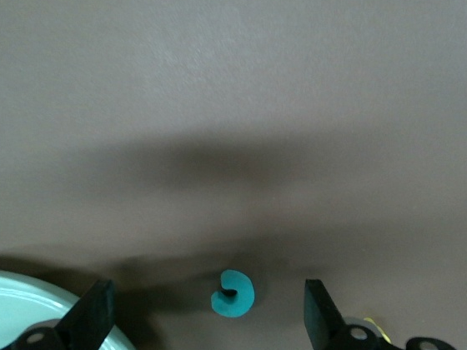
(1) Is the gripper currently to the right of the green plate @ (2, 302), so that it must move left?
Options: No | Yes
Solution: Yes
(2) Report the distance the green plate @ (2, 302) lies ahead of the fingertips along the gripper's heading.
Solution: 0.2in
